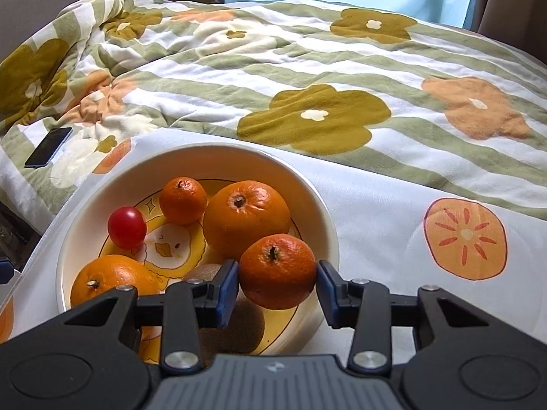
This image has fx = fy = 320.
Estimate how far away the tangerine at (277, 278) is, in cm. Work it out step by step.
Physical span ≈ 3.2 cm
Edge pixels: (277, 234), (277, 310)
Span in the image = 310 - 234 = 76 px
Distance = focal length · physical span / span in the image = 320 · 3.2 / 76 = 13.5 cm
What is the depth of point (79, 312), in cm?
7.2
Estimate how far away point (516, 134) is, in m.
0.57
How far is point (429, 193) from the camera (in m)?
0.26
